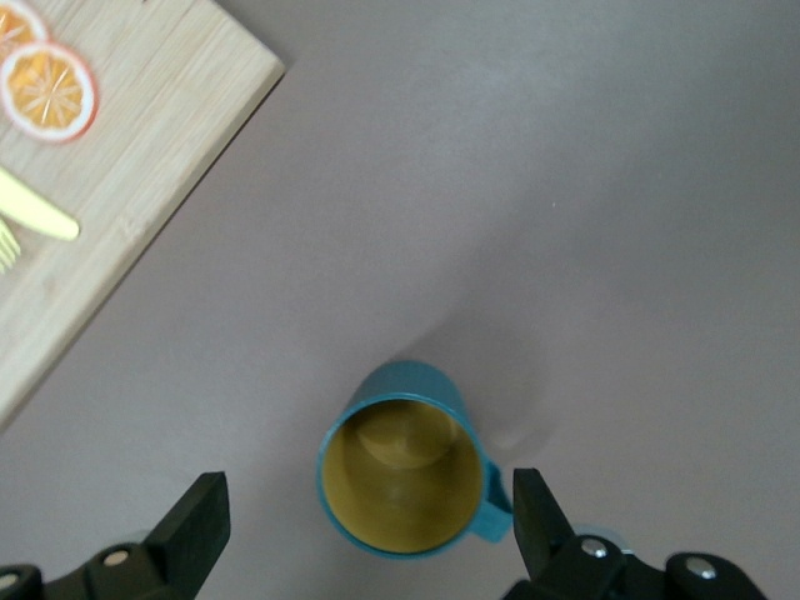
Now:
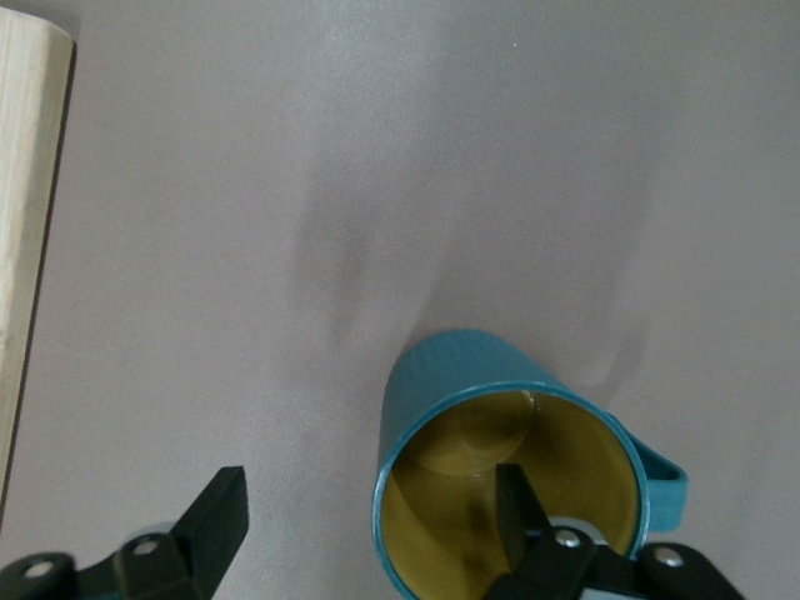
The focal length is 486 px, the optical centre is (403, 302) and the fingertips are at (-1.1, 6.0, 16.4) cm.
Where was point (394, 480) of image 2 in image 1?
[341, 438]
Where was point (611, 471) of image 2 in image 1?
[473, 490]
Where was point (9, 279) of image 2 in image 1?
[171, 193]
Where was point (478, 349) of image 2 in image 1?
[434, 381]
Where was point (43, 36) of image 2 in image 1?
[270, 66]
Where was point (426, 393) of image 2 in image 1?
[389, 388]
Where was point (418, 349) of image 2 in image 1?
[397, 363]
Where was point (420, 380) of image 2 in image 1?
[389, 381]
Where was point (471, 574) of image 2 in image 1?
[365, 515]
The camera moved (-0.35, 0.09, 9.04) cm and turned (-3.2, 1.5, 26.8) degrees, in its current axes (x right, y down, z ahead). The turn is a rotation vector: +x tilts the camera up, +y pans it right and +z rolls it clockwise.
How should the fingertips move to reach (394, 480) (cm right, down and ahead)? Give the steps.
In image 1: (341, 438)
Lens distortion: small
With the camera's turn undone = (341, 438) rotated by (3.2, -1.5, -26.8) degrees = (391, 426)
Parallax in y = 426 - 480 = -54 px
Pixels from centre = 426 - 302 = 124 px
Depth = (focal length · move down - pixels from centre · move ahead) / parallax = (486 · 0.09 - 124 · 9.04) / (-54) = (43.74 - 1120.96) / (-54) = -1077.22 / (-54) = 19.9 cm
Right of the camera = (x - centre x) · depth / focal length = (394 - 403) · 19.9 / 486 = -0.4 cm
Down from the camera = (y - centre y) · depth / focal length = (480 - 302) · 19.9 / 486 = 7.3 cm
From the fingertips = (right, down, depth) - fingertips = (-0.4, 7.3, 19.9) - (-1.1, 6.0, 16.4) = (0.7, 1.3, 3.5) cm
If I closed now, would that point be between the fingertips? no
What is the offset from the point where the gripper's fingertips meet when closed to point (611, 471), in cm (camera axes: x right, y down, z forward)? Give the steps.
In image 1: (473, 490)
Lens distortion: small
With the camera's turn undone = (473, 490) rotated by (3.2, -1.5, -26.8) degrees = (529, 412)
Parallax in x = 529 - 611 = -82 px
Pixels from centre = 529 - 403 = 126 px
Depth = (focal length · move right - pixels from centre · move ahead) / parallax = (486 · (-0.35) - 126 · 9.04) / (-82) = (-170.1 - 1139.04) / (-82) = -1309.14 / (-82) = 16.0 cm
Right of the camera = (x - centre x) · depth / focal length = (611 - 403) · 16.0 / 486 = 6.8 cm
Down from the camera = (y - centre y) · depth / focal length = (471 - 302) · 16.0 / 486 = 5.6 cm
From the fingertips = (right, down, depth) - fingertips = (6.8, 5.6, 16.0) - (-1.1, 6.0, 16.4) = (7.9, -0.4, -0.4) cm
If I closed now, would that point be between the fingertips? no
